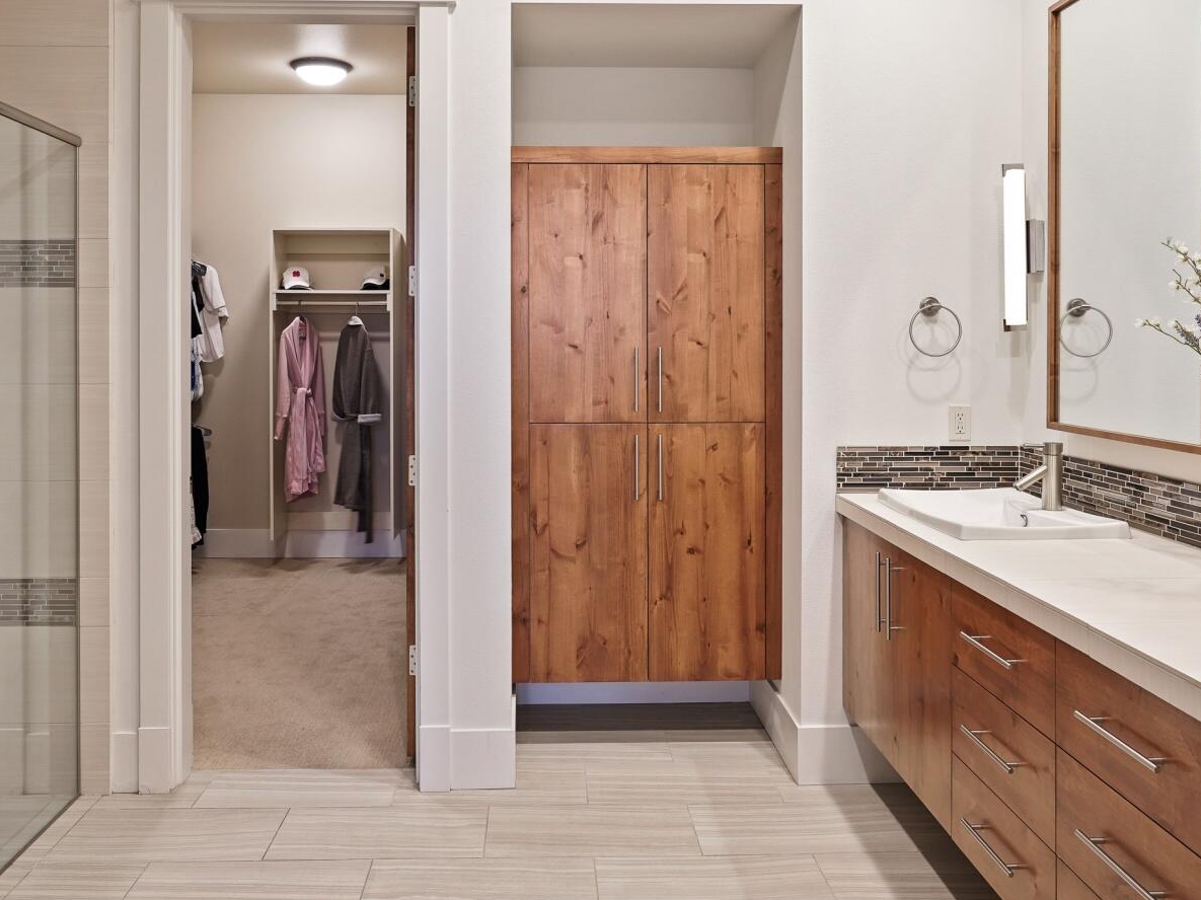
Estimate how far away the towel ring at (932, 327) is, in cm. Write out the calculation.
Opposite edges: (932, 296), (932, 358)
Actual span ≈ 20.7 cm
Span in pixels = 358 - 296 = 62 px
Focal length ≈ 860 px
Distance = focal length × actual span / span in pixels = 860 × 20.7 / 62 = 287.1 cm
